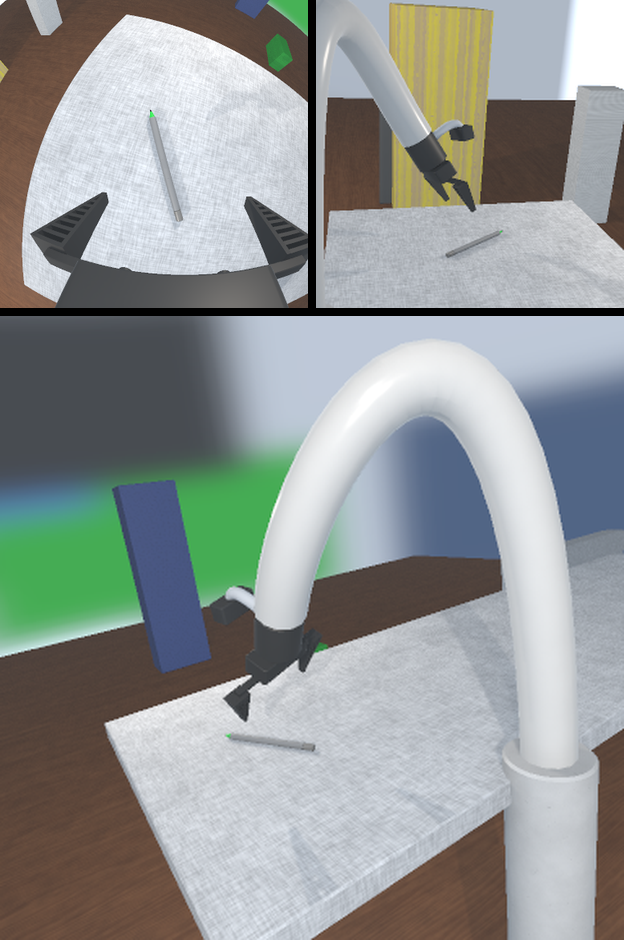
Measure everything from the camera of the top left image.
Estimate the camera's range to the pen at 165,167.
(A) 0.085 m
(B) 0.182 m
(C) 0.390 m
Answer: B
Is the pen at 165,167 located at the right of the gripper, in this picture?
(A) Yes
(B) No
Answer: B
